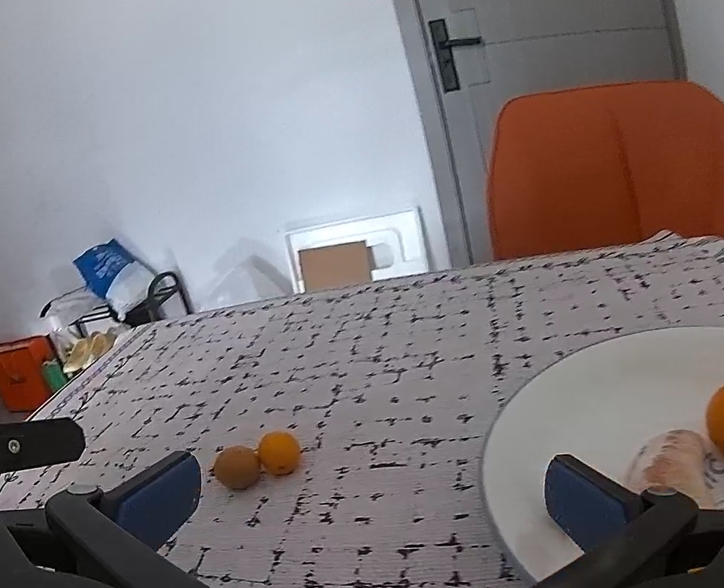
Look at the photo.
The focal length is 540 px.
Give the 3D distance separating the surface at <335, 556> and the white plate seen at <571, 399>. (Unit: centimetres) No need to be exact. The distance of the surface at <335, 556> from the white plate seen at <571, 399> is about 14 cm.
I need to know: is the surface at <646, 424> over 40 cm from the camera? no
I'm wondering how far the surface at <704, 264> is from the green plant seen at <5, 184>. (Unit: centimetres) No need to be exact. I don't see the green plant anywhere in the frame.
